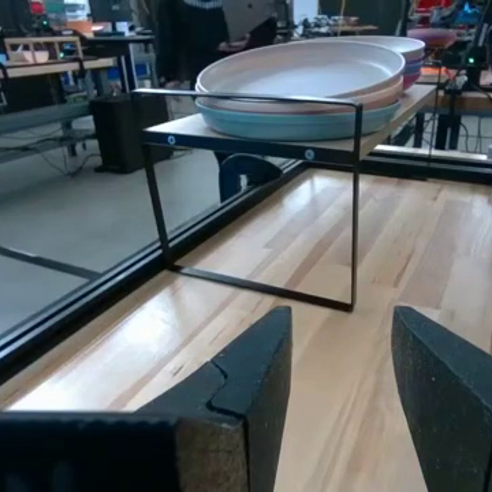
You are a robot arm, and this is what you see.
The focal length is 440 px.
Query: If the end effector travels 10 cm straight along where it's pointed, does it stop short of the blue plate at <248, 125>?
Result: Yes
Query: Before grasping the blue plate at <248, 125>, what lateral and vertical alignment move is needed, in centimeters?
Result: 5.7 cm to the left, 2.9 cm up
